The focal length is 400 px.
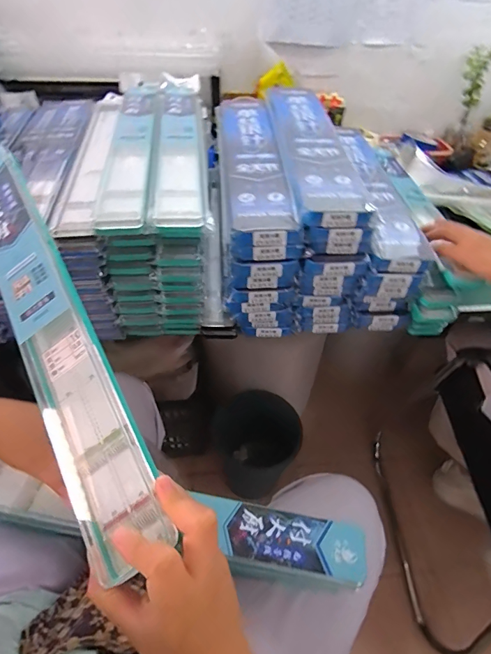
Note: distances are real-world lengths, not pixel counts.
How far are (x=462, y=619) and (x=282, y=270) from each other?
961 millimetres

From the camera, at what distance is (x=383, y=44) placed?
0.916 metres

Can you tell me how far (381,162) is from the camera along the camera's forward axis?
76.9 centimetres

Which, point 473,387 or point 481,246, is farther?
point 473,387

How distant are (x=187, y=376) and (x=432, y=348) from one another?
0.810m

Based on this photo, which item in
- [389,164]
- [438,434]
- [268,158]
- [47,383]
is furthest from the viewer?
[438,434]

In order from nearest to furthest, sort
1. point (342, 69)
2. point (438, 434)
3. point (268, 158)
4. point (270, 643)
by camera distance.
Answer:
point (270, 643)
point (268, 158)
point (342, 69)
point (438, 434)

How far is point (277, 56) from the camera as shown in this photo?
2.980 ft

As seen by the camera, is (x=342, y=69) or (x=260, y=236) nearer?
(x=260, y=236)

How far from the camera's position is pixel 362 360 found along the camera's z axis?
57.97 inches

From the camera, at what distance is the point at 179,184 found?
1.705 ft

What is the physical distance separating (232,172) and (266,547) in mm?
483

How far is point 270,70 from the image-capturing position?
923 mm

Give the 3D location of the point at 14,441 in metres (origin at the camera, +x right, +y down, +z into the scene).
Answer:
(-0.196, 0.097, 0.337)

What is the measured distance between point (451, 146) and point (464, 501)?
0.890 meters

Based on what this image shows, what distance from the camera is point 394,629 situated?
2.905 feet

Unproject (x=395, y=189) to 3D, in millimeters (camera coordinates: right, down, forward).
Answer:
(255, -234, 678)

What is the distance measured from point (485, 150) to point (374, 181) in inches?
23.72

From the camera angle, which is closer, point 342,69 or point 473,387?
point 473,387

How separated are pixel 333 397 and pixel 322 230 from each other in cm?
111.3

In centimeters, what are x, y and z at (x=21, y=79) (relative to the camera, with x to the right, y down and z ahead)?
(-49.8, -55.0, 88.7)

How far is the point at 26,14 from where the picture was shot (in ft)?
2.654

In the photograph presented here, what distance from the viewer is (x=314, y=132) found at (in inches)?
24.50
